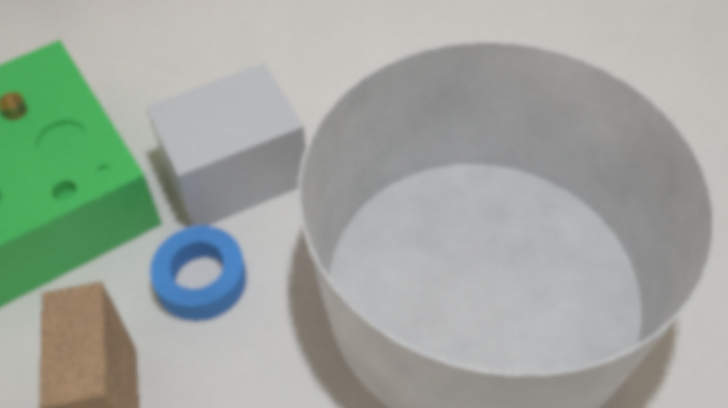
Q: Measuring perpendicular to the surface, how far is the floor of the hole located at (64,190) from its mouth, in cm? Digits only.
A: 0.9
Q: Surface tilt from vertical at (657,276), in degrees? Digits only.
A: 5
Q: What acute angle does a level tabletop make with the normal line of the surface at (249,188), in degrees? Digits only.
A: 0
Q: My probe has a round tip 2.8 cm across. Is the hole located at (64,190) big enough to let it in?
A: No
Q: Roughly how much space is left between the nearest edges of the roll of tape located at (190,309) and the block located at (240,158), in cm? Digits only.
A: 0.9
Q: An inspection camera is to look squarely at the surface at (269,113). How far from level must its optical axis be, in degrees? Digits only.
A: 90
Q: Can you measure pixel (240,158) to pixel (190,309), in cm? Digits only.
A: 9.3
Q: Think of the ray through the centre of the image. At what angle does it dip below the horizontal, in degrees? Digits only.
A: 55
